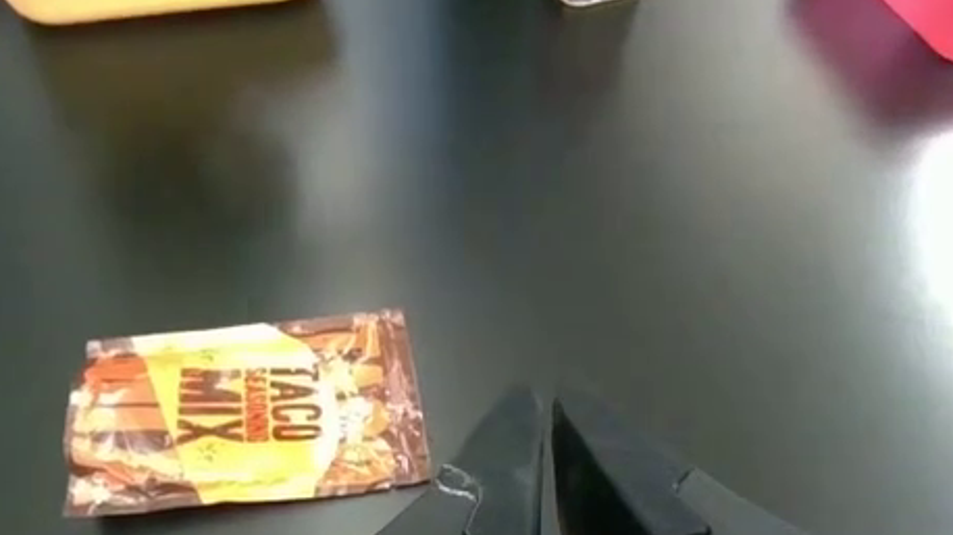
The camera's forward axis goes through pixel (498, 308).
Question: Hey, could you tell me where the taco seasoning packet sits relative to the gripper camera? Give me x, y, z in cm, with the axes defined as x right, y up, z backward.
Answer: (-8.9, -4.1, -25.6)

